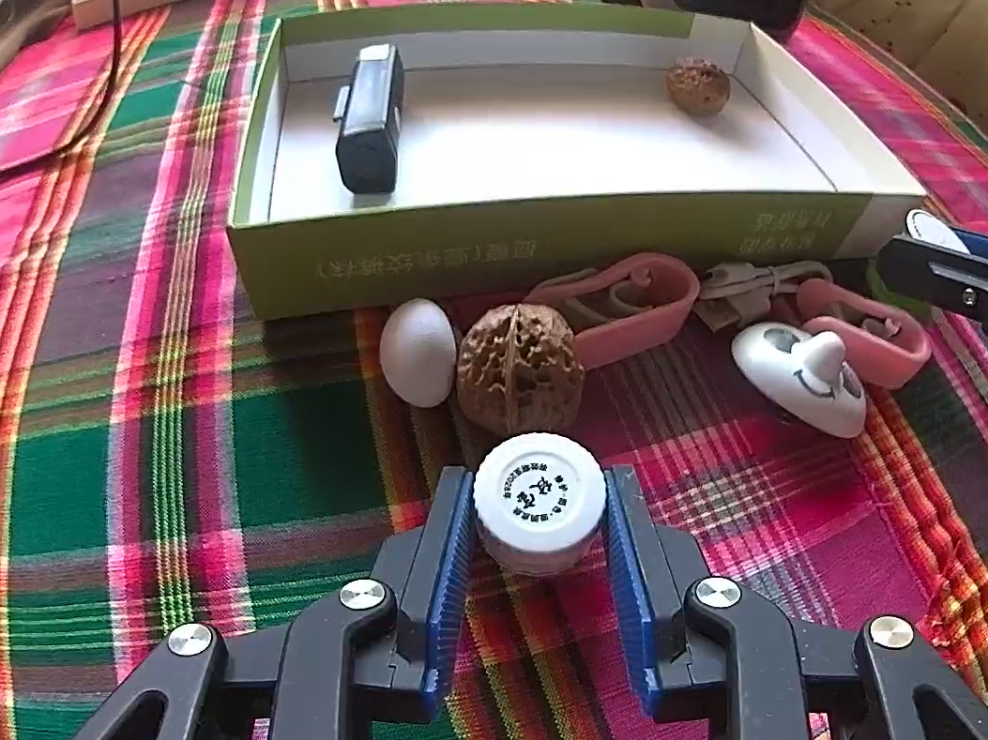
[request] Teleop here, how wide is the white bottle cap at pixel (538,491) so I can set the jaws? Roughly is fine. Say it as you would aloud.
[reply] Twenty-six millimetres
